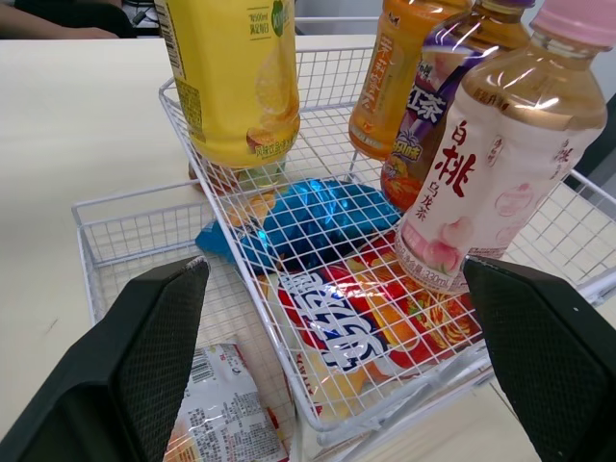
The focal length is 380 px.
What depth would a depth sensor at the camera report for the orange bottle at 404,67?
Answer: 269 millimeters from the camera.
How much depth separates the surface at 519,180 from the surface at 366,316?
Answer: The gap is 106 millimeters.
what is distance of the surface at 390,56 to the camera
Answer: 270 millimeters.
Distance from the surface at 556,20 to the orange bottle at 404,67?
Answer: Straight line: 127 millimeters.
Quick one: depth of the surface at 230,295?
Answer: About 365 millimeters.
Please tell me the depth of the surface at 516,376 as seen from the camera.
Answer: It's 79 millimeters away.
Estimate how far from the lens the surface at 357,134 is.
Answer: It's roughly 322 millimeters from the lens.
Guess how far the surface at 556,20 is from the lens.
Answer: The surface at 556,20 sits about 151 millimeters away.
